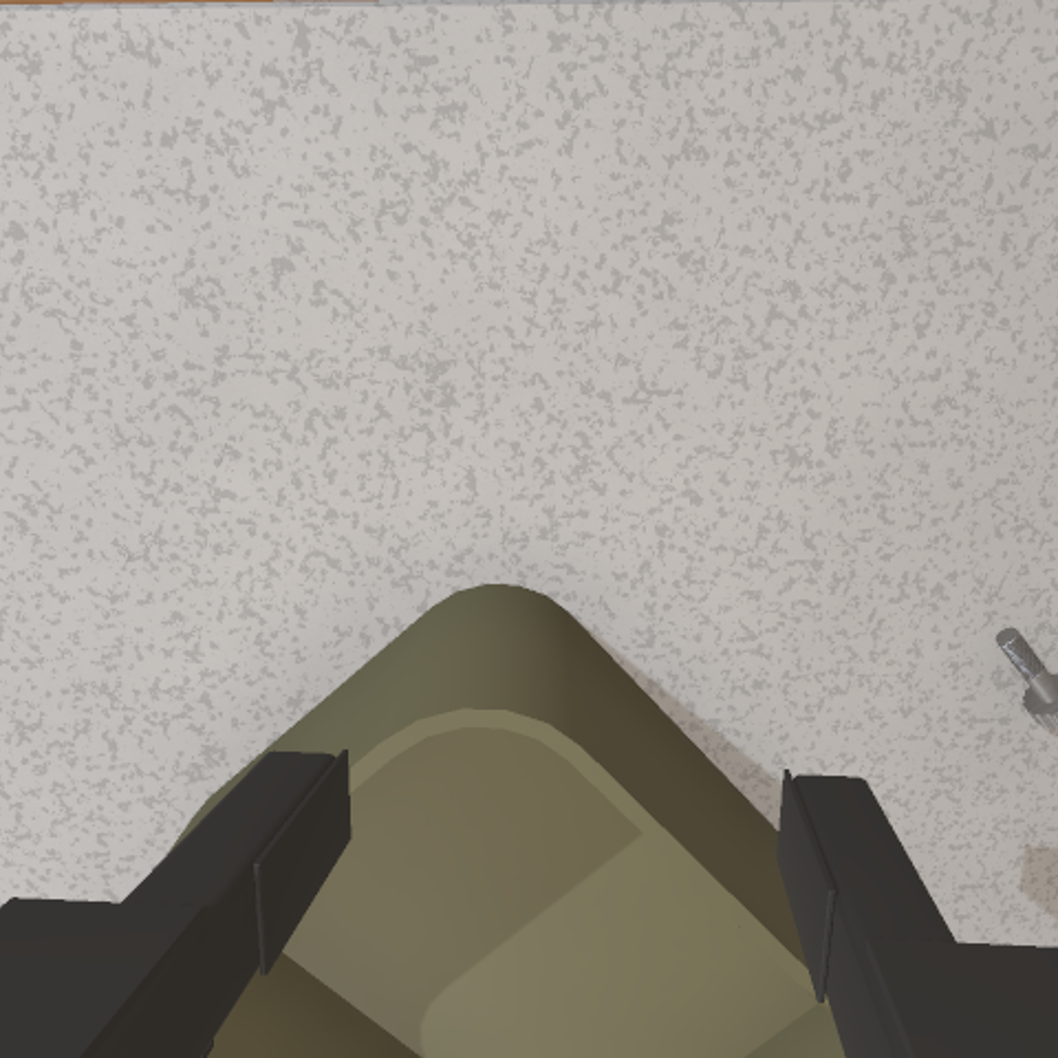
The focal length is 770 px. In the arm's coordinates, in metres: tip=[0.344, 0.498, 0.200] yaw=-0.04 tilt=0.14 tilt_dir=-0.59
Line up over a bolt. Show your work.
Bolt: pixel (1045, 691)
Spot straight below the gripper: (554, 579)
Error right in the picture ≈ 0.168 m
Error up in the picture ≈ -0.036 m
Picture right, in the arm's axes = (cos(yaw), sin(yaw)) = (cos(-0.04), sin(-0.04)) = (0.999, -0.040)
Picture up, in the arm's axes = (-sin(yaw), cos(yaw)) = (0.040, 0.999)
Move = error right × picture right + error up × picture up = 0.168 × (0.999, -0.040) + (-0.036) × (0.040, 0.999) = (0.166, -0.043) m
New position = tip + move = (0.344, 0.498) + (0.166, -0.043) = (0.510, 0.455) m
Length of the move = √(0.166² + (-0.043)²) = 0.171 m
Lined up before the move (within 0.02 m)? 0.171 ≥ 0.02, so no
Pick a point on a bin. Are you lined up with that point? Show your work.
Bin: pixel (527, 867)
Spot straight below the gripper: (554, 579)
Error right in the picture ≈ -0.009 m
Error up in the picture ≈ -0.107 m
Picture right, in the arm's axes = (cos(yaw), sin(yaw)) = (cos(-0.04), sin(-0.04)) = (0.999, -0.040)
Picture up, in the arm's axes = (-sin(yaw), cos(yaw)) = (0.040, 0.999)
Move = error right × picture right + error up × picture up = -0.009 × (0.999, -0.040) + (-0.107) × (0.040, 0.999) = (-0.013, -0.107) m
New position = tip + move = (0.344, 0.498) + (-0.013, -0.107) = (0.331, 0.391) m
Length of the move = √((-0.013)² + (-0.107)²) = 0.108 m
Lined up (within 0.02 m)? 0.108 ≥ 0.02, so no
